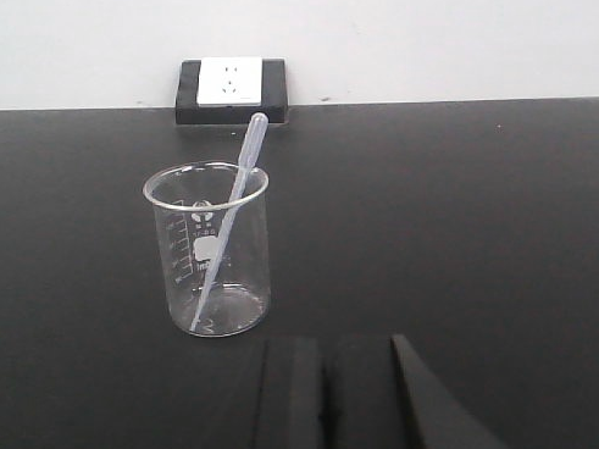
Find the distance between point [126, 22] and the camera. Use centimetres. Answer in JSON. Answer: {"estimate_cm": 85.4}
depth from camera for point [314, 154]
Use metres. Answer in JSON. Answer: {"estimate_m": 0.700}
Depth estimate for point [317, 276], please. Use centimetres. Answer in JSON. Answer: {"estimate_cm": 45.3}
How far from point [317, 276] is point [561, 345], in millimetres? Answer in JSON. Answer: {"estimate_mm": 175}
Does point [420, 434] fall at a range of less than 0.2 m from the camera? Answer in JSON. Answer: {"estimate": true}
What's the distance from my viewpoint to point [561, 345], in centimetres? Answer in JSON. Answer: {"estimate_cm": 36.5}
